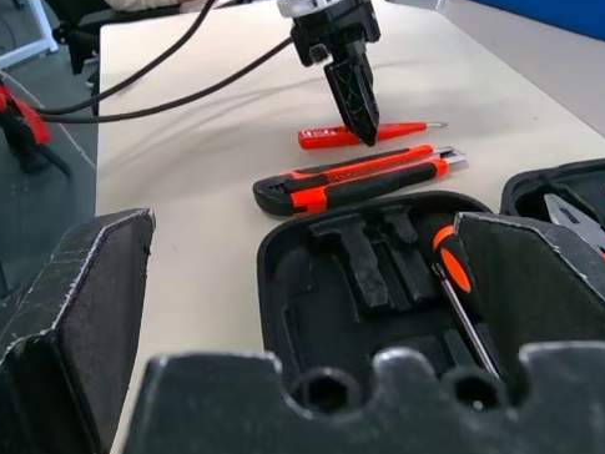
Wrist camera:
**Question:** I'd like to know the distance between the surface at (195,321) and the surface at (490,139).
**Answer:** Roughly 261 millimeters.

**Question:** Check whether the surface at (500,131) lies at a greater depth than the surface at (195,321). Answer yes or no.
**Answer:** Yes.

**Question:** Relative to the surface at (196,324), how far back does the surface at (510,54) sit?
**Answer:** Roughly 210 millimeters.

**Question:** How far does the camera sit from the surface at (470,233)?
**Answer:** Roughly 98 millimeters.

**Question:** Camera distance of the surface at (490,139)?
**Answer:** Roughly 386 millimeters.

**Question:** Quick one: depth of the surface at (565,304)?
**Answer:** Roughly 70 millimeters.

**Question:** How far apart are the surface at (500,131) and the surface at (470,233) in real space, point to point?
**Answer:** Roughly 328 millimeters.

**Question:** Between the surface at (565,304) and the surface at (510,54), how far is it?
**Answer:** Roughly 485 millimeters.

